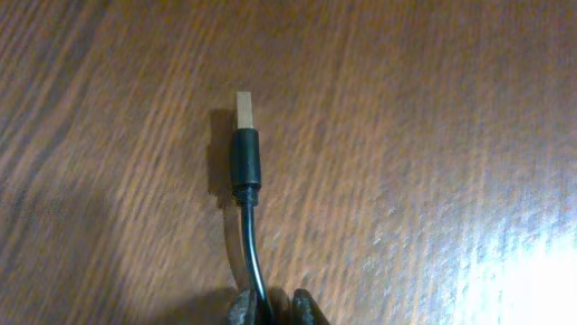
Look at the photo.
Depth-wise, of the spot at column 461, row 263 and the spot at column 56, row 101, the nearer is the spot at column 461, row 263.
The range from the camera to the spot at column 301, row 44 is 0.127 m.
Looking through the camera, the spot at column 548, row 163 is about 0.110 m away.
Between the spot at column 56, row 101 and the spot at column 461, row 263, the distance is 0.140 m.
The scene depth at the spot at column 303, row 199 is 0.109 m.
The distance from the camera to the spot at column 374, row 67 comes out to 0.123 m.
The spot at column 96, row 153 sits 0.116 m from the camera.
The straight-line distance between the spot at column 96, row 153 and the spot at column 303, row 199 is 0.069 m.
